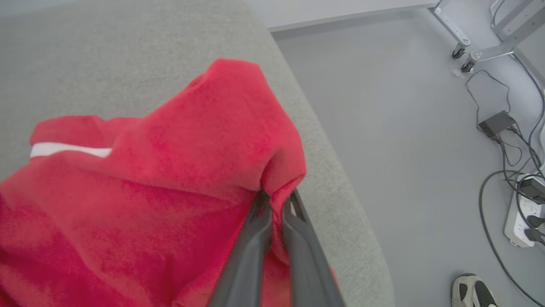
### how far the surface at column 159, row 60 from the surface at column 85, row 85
As the crow flies, the surface at column 159, row 60 to the surface at column 85, row 85 is 7.7 cm.

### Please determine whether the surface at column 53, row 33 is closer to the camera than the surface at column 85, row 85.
no

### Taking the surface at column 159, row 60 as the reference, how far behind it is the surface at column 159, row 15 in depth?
In this image, the surface at column 159, row 15 is behind the surface at column 159, row 60 by roughly 4.2 cm.

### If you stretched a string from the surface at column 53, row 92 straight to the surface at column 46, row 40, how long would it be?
Taking depth into account, the surface at column 53, row 92 and the surface at column 46, row 40 are 9.8 cm apart.

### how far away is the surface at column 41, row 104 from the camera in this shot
The surface at column 41, row 104 sits 19.1 cm from the camera.

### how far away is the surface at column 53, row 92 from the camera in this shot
Measured from the camera, the surface at column 53, row 92 is 19.8 cm away.

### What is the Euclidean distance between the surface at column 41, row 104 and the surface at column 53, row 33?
The distance of the surface at column 41, row 104 from the surface at column 53, row 33 is about 12.1 cm.

